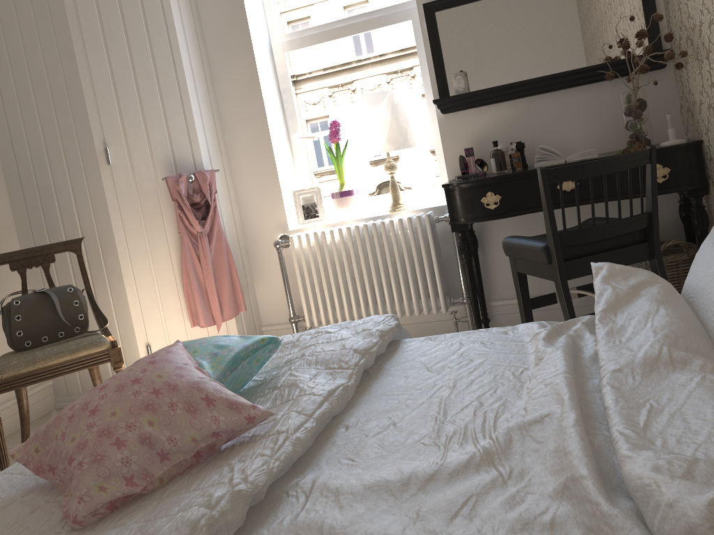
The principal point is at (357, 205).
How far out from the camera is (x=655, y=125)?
9.55ft

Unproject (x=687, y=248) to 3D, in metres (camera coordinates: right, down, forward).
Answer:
(1.39, 0.18, 2.60)

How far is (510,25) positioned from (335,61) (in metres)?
1.04

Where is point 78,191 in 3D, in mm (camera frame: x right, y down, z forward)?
(-1418, -70, 3132)

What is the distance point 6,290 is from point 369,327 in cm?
239

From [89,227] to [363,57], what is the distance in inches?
68.9

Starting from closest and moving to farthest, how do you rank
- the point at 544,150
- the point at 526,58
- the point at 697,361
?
the point at 697,361, the point at 544,150, the point at 526,58

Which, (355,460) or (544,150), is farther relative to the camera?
(544,150)

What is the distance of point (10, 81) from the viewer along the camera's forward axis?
318 cm

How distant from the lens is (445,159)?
3.22 meters

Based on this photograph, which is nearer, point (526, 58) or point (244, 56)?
point (526, 58)

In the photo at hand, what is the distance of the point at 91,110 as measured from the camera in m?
3.07

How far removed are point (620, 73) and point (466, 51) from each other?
738mm

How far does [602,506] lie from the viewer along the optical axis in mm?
721

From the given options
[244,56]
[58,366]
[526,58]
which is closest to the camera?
[58,366]

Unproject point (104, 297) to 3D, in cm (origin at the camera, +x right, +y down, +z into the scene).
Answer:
(-129, 47, 316)

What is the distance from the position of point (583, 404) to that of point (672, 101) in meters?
2.25

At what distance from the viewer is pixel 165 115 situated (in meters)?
3.24

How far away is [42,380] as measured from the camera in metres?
2.46

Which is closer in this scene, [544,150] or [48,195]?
[544,150]

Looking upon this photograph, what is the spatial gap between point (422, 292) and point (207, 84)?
5.51 feet

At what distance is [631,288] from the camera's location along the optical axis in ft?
4.53

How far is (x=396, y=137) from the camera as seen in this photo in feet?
10.6
